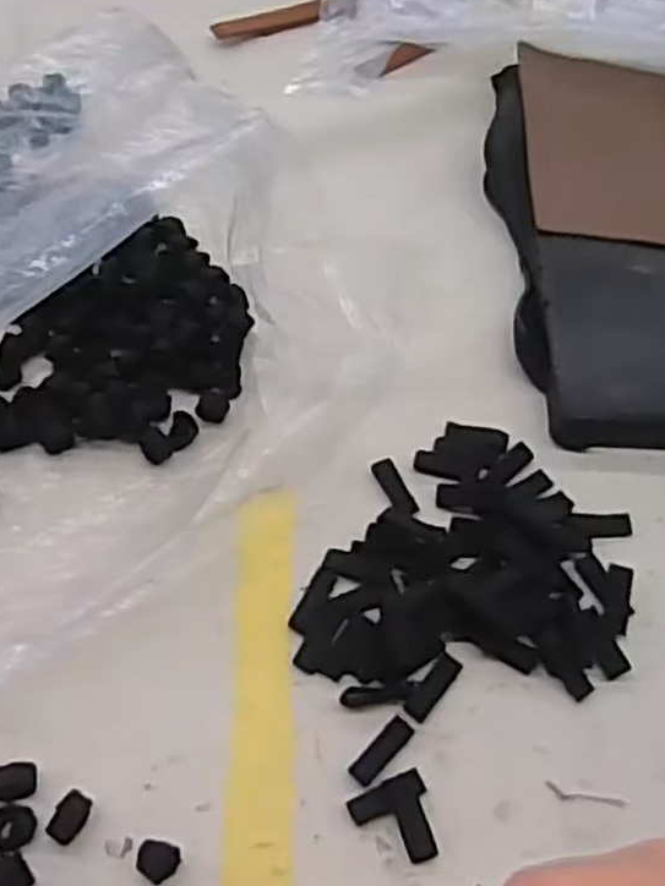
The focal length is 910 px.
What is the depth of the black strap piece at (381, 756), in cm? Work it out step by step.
Endpoints: (408, 721), (355, 783)
Real size ~ 3.0 cm
Size in pixels = sqrt((408 - 355)**2 + (783 - 721)**2) = 82 px
Depth = focal length * real size / size in pixels = 910 * 3.0 / 82 = 33.3 cm
